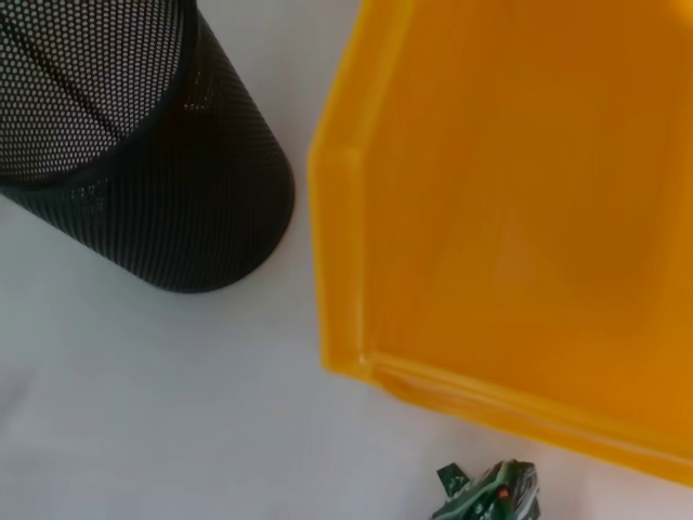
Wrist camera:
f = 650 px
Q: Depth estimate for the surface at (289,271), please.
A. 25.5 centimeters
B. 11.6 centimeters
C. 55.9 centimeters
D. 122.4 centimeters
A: A.
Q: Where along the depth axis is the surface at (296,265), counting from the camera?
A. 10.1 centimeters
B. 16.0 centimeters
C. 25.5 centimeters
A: C.
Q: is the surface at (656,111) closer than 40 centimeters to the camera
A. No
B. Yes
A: B.
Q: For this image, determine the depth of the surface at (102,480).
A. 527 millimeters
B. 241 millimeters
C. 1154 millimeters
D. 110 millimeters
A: B.
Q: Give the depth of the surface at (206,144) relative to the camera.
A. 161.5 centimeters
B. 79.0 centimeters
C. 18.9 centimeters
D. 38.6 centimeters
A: C.
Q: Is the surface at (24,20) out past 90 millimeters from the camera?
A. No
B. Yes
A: B.
